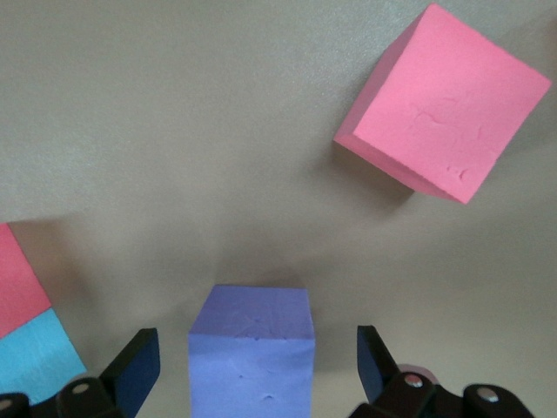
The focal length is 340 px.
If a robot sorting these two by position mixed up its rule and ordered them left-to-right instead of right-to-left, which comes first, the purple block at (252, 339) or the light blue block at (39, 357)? the light blue block
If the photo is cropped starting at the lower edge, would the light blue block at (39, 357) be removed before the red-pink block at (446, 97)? yes
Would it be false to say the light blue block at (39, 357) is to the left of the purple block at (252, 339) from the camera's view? no
